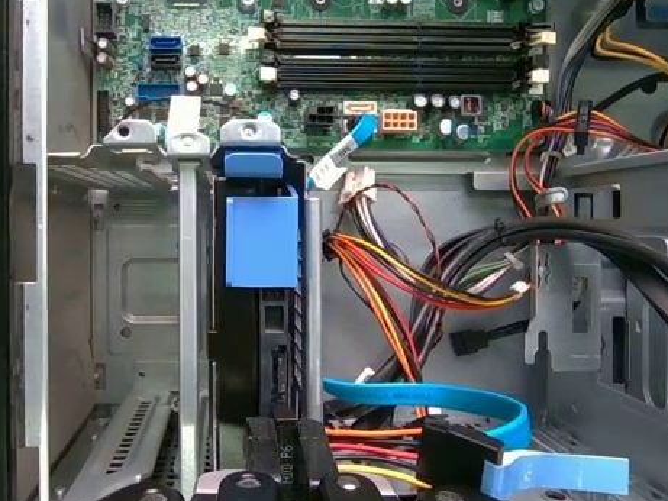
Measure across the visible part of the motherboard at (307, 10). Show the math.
Actual span ≈ 24.1 cm
Opposite edges: (96, 10), (545, 10)
Span in the image = 545 - 96 = 449 px
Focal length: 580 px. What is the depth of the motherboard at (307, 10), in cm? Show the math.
Distance = focal length * actual span / span in the image = 580 * 24.1 / 449 = 31.1 cm
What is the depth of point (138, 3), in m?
0.300
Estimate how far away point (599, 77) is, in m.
0.319
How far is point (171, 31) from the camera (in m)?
0.301
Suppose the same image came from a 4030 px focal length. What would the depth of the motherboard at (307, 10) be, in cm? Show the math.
Distance = focal length * actual span / span in the image = 4030 * 24.1 / 449 = 216.3 cm
